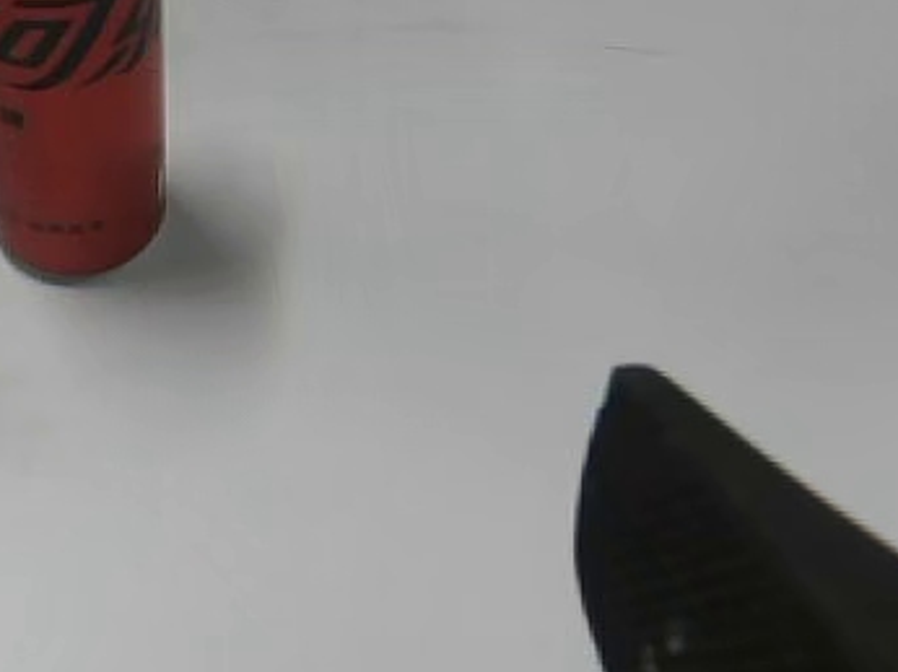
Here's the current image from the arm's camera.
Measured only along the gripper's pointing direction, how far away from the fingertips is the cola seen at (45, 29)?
approx. 18.8 cm
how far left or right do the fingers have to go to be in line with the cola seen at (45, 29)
4.8 cm left
